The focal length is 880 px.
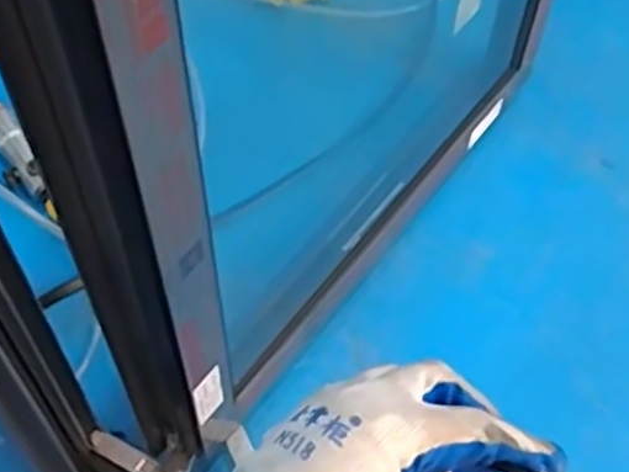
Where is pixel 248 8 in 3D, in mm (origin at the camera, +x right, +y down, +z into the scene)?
(-86, -298, 1172)

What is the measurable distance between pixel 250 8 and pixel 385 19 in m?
0.18

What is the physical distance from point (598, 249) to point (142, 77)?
69.9 centimetres

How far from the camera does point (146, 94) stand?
437mm

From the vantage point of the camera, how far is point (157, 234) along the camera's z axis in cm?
52.5

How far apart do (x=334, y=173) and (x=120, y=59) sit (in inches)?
23.71

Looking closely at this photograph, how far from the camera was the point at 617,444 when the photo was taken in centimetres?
87.4

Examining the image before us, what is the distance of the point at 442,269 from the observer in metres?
0.96

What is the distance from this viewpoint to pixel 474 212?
101.0 cm

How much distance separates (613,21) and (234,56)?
510mm

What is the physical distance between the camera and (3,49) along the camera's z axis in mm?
435

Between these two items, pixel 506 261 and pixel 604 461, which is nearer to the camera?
pixel 604 461

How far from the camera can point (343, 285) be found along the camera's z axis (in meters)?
0.89

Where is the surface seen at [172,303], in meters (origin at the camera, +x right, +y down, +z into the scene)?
(-0.094, 0.045, 0.577)

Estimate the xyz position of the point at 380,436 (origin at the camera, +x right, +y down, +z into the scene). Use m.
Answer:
(0.025, 0.077, 0.329)

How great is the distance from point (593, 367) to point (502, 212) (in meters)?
0.21

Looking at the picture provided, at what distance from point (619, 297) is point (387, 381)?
662 mm

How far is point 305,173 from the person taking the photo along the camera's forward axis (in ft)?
3.33

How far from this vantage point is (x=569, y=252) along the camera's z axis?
986 mm
